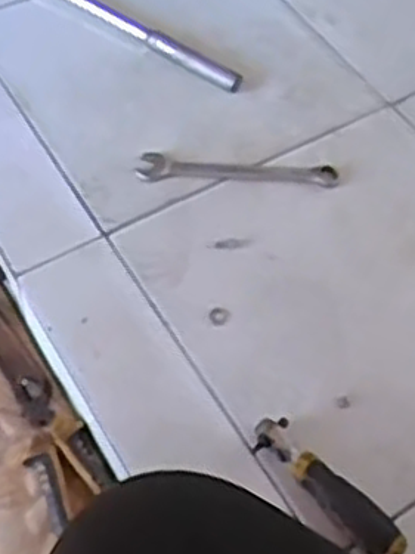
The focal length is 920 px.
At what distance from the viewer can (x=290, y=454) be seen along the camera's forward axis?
2.118 ft

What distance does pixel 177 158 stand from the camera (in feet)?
2.649

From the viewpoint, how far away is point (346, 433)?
0.674 m

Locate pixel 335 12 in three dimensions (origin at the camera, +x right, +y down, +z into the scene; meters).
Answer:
(0.139, -0.286, 0.969)

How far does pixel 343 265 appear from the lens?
0.752 meters

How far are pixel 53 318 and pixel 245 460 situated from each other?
184mm

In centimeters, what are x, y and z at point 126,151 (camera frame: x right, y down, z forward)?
(-7.2, -11.2, 81.3)

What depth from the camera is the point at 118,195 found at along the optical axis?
78.7cm

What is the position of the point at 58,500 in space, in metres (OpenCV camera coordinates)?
(-0.108, 0.160, 0.692)

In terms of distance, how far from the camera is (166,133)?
32.30 inches

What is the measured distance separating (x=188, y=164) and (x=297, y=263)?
136mm

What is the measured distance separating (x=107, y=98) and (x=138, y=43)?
0.083m

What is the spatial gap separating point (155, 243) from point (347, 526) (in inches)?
10.60

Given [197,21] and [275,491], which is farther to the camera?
[197,21]

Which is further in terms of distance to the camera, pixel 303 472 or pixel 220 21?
pixel 220 21

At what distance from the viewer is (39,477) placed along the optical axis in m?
0.704

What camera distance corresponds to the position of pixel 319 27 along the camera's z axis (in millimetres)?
947

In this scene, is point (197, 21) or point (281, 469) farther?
point (197, 21)

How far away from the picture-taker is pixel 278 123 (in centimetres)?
84.4

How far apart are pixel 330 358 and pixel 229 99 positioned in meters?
0.277

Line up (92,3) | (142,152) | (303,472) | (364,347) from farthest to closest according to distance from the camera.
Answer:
1. (92,3)
2. (142,152)
3. (364,347)
4. (303,472)

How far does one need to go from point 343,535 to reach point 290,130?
1.243 feet

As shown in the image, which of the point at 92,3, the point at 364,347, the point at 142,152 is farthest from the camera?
the point at 92,3
